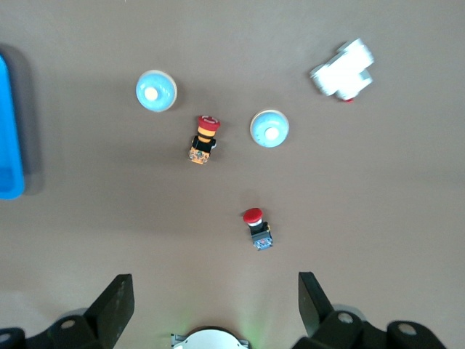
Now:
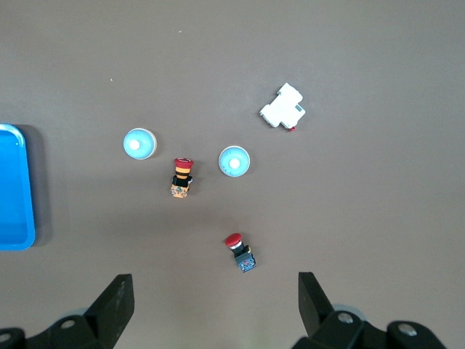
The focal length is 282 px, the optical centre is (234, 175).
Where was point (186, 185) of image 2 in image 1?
[208, 150]
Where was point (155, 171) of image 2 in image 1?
[172, 127]
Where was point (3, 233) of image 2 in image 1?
out of view
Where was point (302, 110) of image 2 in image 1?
[367, 79]
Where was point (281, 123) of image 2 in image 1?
[336, 93]
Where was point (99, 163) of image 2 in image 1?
[103, 109]
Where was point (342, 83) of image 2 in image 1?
[422, 48]
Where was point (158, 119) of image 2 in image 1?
[183, 62]
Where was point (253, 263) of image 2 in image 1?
[270, 242]
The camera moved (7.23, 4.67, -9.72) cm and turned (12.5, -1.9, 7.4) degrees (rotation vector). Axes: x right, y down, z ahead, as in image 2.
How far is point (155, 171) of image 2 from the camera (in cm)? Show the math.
In image 1: (172, 127)
Lens distortion: small
Corrected for the turn = (172, 127) rotated by (-12.5, 1.9, -7.4) degrees = (181, 197)
Disparity in x = 181 - 155 = 26 px
Pixels from centre = 181 - 234 = -53 px
Depth = (focal length × move right - pixels from centre × move ahead) / disparity = (282 × 7.23 - (-53) × (-9.72)) / 26 = (2038.86 - 515.16) / 26 = 1523.7 / 26 = 58.6 cm
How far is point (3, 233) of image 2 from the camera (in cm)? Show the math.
In image 1: out of view, so can't triangulate
Depth by eye ≈ 61.0 cm
